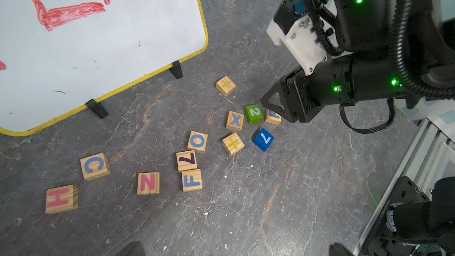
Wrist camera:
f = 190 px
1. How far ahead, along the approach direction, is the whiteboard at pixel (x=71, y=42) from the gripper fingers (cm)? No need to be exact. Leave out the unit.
23
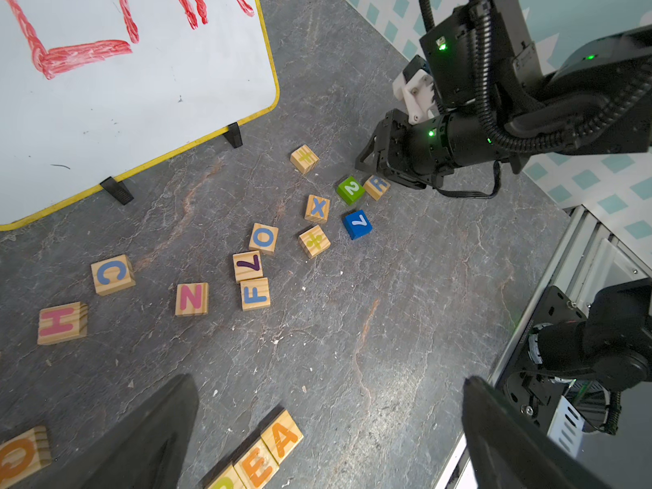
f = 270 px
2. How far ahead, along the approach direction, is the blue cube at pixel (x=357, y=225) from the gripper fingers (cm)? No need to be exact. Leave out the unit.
27
